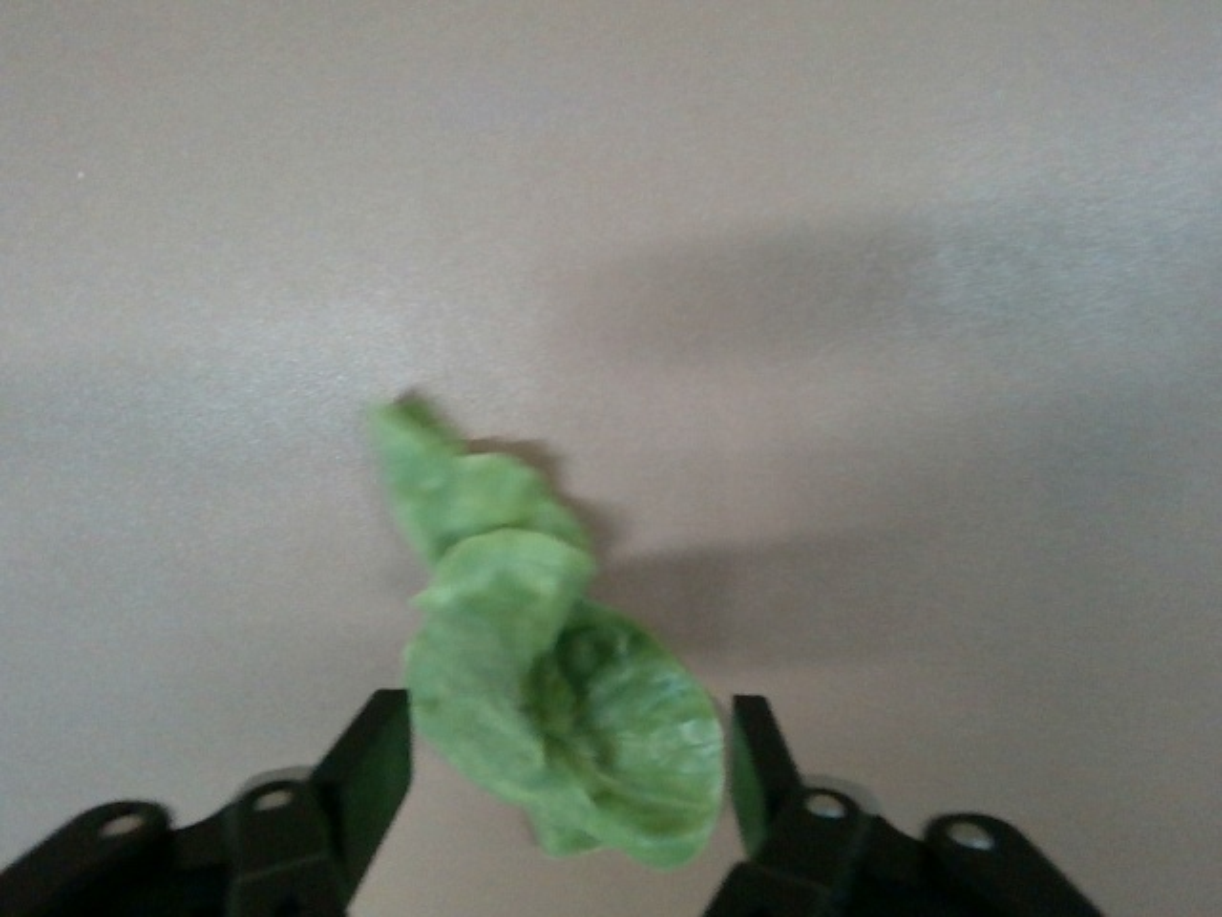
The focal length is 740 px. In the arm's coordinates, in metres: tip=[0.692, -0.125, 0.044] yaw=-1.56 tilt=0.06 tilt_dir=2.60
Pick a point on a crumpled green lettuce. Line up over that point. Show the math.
Crumpled green lettuce: pixel (554, 709)
Going straight down, the gripper lands at: (579, 698)
Offset right in the image: about -0.006 m
Offset up in the image: about -0.001 m
Image right, in the arm's axes = (cos(yaw), sin(yaw)) = (cos(-1.56), sin(-1.56)) = (0.011, -1.000)
Image up, in the arm's axes = (-sin(yaw), cos(yaw)) = (1.000, 0.011)
Move = offset right * image right + offset up * image up = -0.006 * (0.011, -1.000) + (-0.001) * (1.000, 0.011) = (-0.001, 0.006) m
New position = tip + move = (0.692, -0.125) + (-0.001, 0.006) = (0.691, -0.119) m
Distance to move = sqrt((-0.001)^2 + 0.006^2) = 0.006 m
Lined up to begin with (within 0.02 m)? 0.006 < 0.02, so yes
